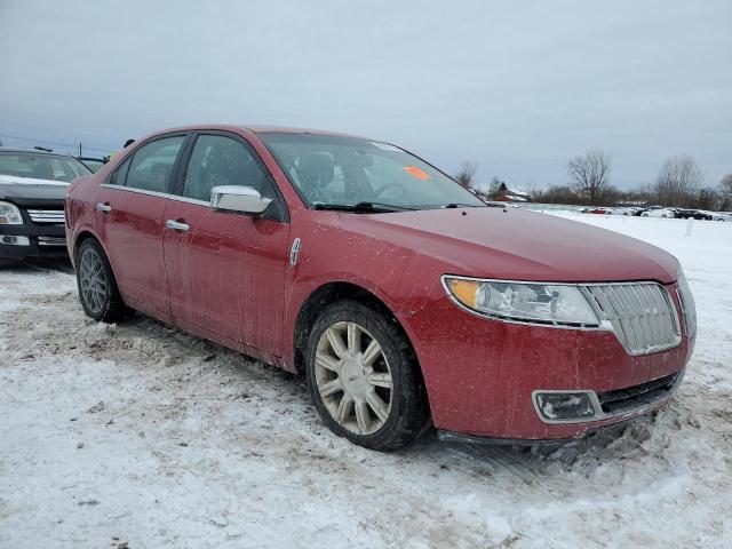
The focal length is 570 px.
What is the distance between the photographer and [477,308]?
7.45 ft

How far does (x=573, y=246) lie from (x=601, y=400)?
71 cm

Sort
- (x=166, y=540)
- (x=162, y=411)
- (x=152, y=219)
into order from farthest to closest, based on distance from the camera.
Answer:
(x=152, y=219), (x=162, y=411), (x=166, y=540)

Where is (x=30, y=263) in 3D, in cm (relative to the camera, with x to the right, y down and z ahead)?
(-446, -14, 759)

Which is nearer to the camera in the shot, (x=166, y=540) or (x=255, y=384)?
(x=166, y=540)

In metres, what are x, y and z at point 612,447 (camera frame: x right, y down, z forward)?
(1.19, 0.84, 2.75)

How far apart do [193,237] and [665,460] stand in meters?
2.80

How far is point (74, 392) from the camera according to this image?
3.23 meters

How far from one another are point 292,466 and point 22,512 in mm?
1036

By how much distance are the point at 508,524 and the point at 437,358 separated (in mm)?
676

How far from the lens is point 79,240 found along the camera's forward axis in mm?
4828

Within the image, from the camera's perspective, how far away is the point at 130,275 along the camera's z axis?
13.6 feet

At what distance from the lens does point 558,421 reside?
2.27 metres

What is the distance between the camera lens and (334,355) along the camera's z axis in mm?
2822

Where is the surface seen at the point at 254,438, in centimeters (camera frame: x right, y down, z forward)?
(-55, 80, 279)

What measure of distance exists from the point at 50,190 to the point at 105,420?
5.35 meters

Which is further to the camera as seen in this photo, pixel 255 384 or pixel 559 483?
pixel 255 384

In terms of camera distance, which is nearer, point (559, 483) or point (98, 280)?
point (559, 483)

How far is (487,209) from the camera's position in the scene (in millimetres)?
3480

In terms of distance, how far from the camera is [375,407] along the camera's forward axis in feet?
8.59

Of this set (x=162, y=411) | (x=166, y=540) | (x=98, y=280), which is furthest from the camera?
(x=98, y=280)

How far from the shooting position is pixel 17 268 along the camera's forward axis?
7.18 meters

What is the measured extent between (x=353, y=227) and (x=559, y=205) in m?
81.3
